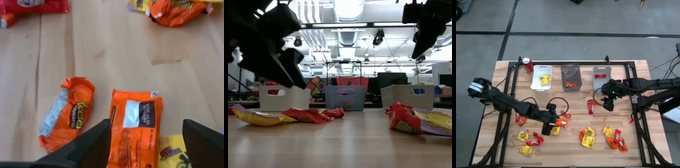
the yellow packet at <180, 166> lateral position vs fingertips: 0.029m right
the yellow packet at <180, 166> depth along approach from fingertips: 0.013m
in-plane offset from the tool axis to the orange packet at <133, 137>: 0.009m left; 0.027m down
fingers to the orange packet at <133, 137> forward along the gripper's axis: 0.028m
